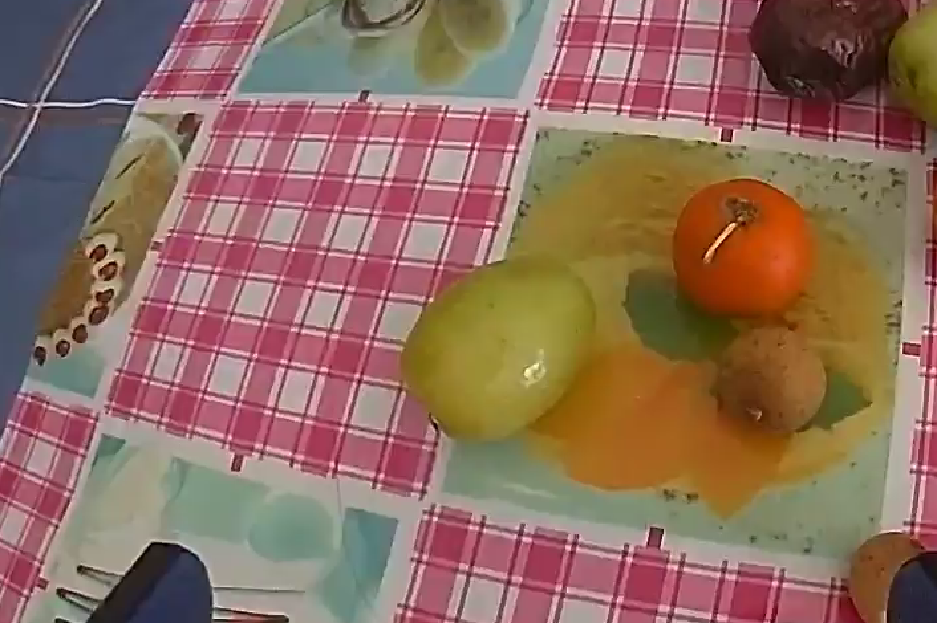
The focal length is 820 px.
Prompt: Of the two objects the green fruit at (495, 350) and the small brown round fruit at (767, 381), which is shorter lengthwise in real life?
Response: The small brown round fruit.

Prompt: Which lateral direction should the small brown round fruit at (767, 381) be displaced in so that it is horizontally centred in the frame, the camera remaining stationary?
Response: Left.

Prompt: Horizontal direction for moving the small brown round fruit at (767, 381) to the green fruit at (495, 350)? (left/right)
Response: Left.

